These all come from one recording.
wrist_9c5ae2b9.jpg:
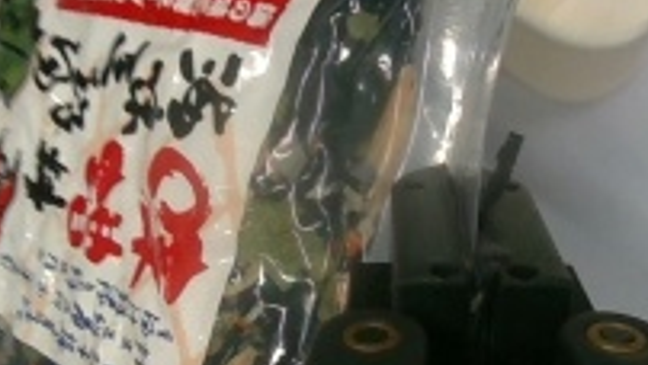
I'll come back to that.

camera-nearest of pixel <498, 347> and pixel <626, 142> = pixel <498, 347>
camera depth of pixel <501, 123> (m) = 0.225
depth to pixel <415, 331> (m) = 0.072
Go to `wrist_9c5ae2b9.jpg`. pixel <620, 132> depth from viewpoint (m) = 0.216
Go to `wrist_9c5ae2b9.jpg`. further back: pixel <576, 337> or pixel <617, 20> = pixel <617, 20>
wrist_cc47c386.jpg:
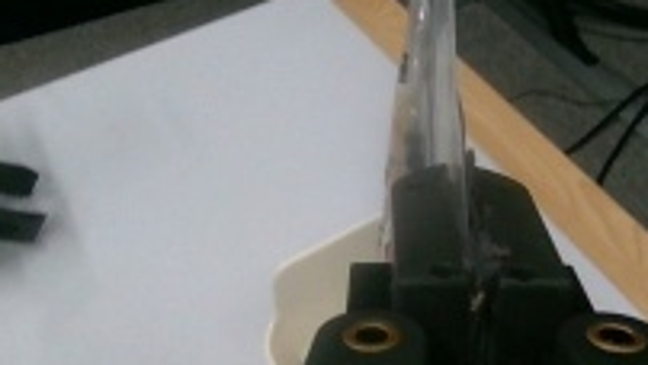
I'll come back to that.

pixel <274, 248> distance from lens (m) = 0.490
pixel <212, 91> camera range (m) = 0.596
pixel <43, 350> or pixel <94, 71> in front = pixel <43, 350>
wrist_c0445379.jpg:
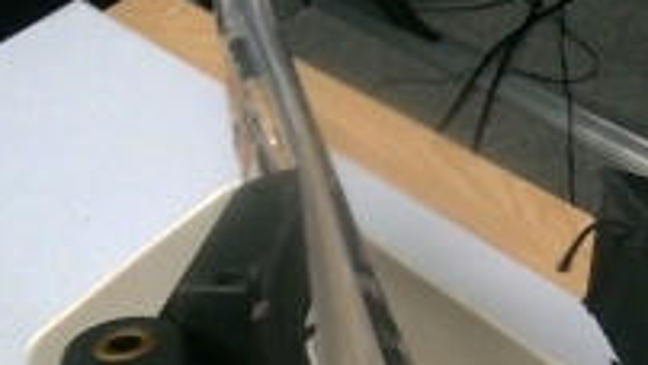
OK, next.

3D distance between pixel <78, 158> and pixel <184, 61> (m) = 0.121
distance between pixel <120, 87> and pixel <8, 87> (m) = 0.084
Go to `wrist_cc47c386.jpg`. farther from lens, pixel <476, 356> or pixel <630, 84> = pixel <630, 84>
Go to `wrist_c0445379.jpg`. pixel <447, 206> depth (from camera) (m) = 0.423
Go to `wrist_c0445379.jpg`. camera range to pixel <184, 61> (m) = 0.541
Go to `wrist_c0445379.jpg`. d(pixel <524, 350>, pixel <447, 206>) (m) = 0.191
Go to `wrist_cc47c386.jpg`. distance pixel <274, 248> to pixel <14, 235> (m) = 0.172
